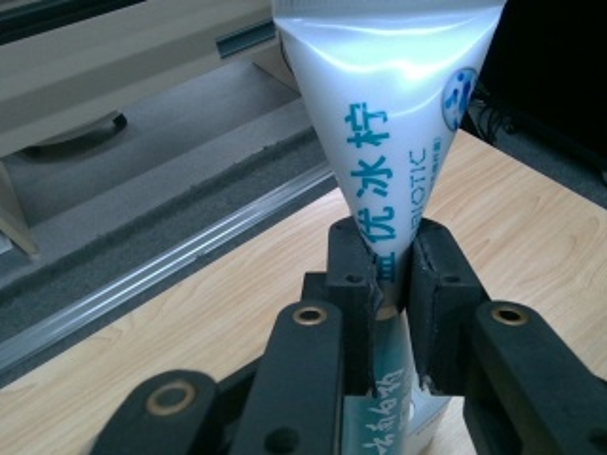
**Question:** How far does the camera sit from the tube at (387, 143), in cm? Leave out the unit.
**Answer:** 7.3

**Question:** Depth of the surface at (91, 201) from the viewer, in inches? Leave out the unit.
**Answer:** 59.4

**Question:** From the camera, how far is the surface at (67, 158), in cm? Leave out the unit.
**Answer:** 170.2

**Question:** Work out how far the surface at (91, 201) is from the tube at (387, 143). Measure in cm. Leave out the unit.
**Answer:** 162.3

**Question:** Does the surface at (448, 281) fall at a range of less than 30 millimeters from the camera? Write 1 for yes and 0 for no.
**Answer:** 0

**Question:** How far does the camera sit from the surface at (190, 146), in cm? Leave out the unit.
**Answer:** 165.3

